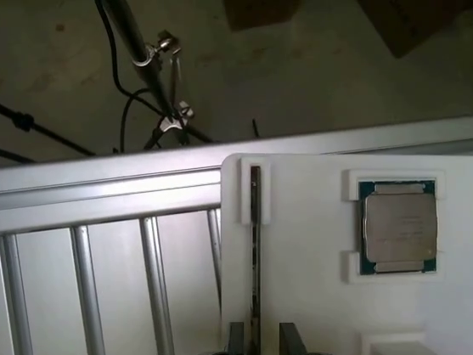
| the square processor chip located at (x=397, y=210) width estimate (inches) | 1.7 |
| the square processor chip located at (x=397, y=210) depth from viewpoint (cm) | 18.5 |
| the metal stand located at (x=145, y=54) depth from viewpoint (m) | 0.358 |
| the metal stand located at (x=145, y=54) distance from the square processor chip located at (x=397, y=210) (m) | 0.305 |
